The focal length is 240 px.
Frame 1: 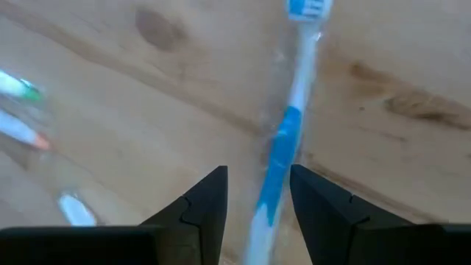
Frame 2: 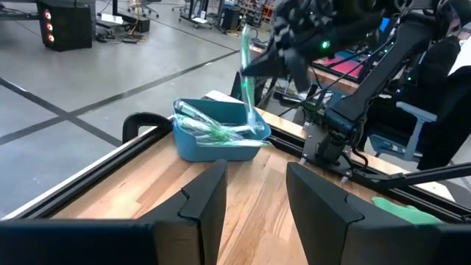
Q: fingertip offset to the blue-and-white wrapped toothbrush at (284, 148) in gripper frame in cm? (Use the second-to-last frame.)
right: 1.1 cm / up: 0.6 cm / forward: 1.4 cm
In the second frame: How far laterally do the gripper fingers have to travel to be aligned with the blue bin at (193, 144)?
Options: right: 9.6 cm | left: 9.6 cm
left: 9.6 cm
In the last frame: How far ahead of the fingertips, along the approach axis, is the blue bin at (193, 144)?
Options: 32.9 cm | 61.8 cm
32.9 cm
